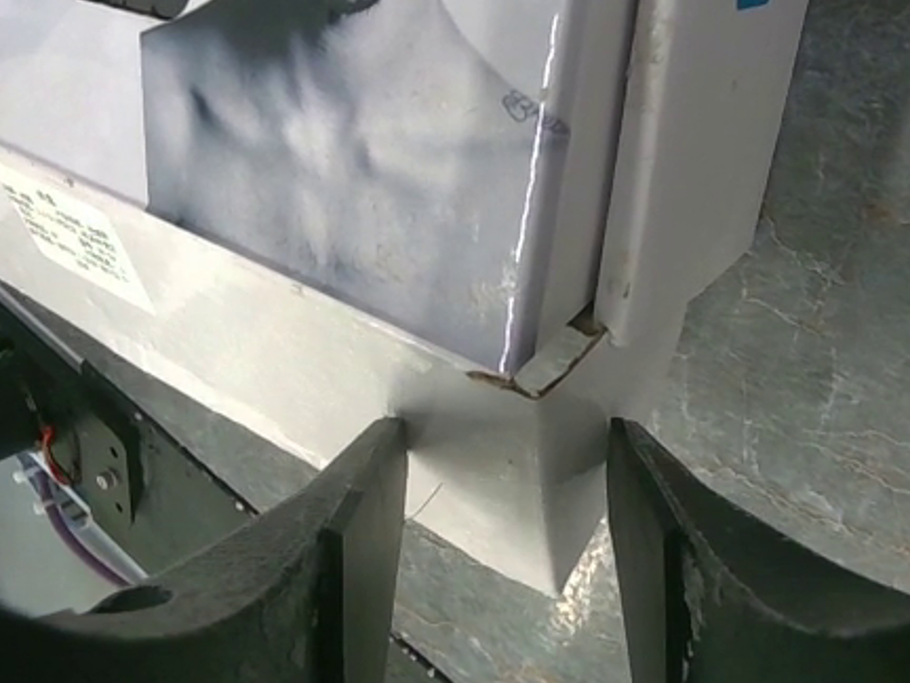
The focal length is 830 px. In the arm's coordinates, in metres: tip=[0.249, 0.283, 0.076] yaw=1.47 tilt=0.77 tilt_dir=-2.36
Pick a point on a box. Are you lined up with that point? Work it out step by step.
Box: at (378, 91)
Spot straight below the gripper: (507, 437)
Offset right in the picture: about -0.011 m
Offset up in the picture: about 0.062 m
Picture right, in the arm's axes = (cos(yaw), sin(yaw)) = (cos(1.47), sin(1.47)) = (0.101, 0.995)
Picture up, in the arm's axes = (-sin(yaw), cos(yaw)) = (-0.995, 0.101)
Move = offset right * picture right + offset up * picture up = -0.011 * (0.101, 0.995) + 0.062 * (-0.995, 0.101) = (-0.063, -0.005) m
Target = tip + move = (0.249, 0.283) + (-0.063, -0.005) = (0.186, 0.278) m
Distance to move = sqrt((-0.063)^2 + (-0.005)^2) = 0.063 m
Lined up (within 0.02 m)? 0.063 >= 0.02, so no
